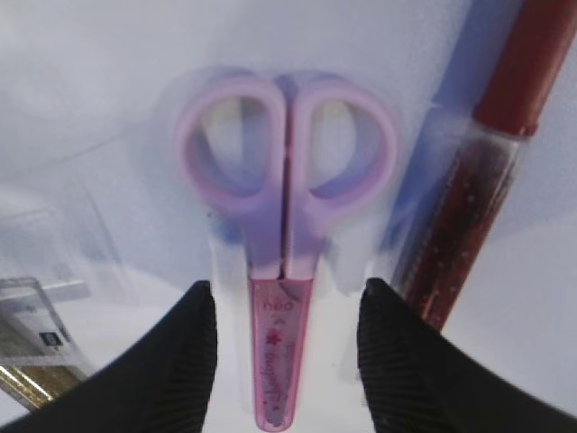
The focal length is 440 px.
Relative to the jaws, the side-to-side position of the red glitter glue tube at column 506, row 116 is 48 millimetres right.
To line the gripper up with the scissors, it should move 0 millimetres left and 21 millimetres up.
